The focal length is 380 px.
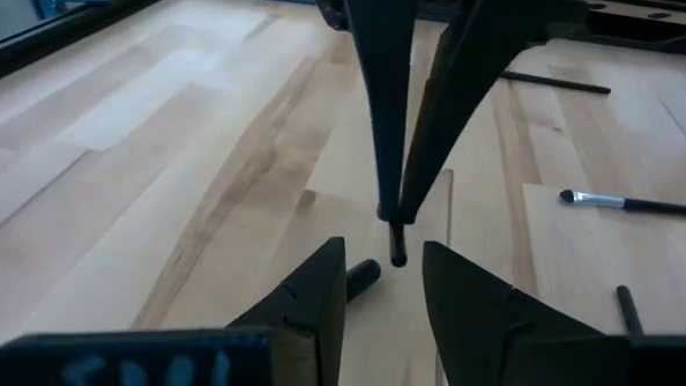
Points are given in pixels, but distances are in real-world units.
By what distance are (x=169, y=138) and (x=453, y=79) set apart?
209mm

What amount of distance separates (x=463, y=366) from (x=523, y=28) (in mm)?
87

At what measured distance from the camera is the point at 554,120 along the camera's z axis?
0.949 feet

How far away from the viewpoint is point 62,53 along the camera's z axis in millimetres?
340

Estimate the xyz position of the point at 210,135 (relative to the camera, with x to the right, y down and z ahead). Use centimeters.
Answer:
(-9.0, -3.9, 25.7)

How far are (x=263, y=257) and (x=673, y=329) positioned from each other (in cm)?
19.4

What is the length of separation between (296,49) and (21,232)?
0.861ft

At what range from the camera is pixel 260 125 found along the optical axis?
268mm

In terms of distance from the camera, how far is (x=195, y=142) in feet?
0.823

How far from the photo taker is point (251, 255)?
0.611ft

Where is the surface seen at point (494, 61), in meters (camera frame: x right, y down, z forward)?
(0.043, -0.037, 0.104)

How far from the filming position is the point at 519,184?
232 millimetres

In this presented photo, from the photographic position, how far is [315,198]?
217mm

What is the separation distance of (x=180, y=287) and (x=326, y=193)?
91mm

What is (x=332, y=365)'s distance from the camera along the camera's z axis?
81mm

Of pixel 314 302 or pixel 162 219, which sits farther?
pixel 162 219

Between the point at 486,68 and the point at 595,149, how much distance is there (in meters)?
0.212

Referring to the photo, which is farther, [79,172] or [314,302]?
[79,172]

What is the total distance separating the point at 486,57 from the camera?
0.340ft

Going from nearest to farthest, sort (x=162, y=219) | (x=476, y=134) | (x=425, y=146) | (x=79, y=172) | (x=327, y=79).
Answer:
(x=425, y=146), (x=162, y=219), (x=79, y=172), (x=476, y=134), (x=327, y=79)

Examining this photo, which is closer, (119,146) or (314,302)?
(314,302)

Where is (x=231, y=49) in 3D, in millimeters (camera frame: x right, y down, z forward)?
(-106, -138, 359)

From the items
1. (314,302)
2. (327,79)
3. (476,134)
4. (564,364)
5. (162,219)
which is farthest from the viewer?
(327,79)
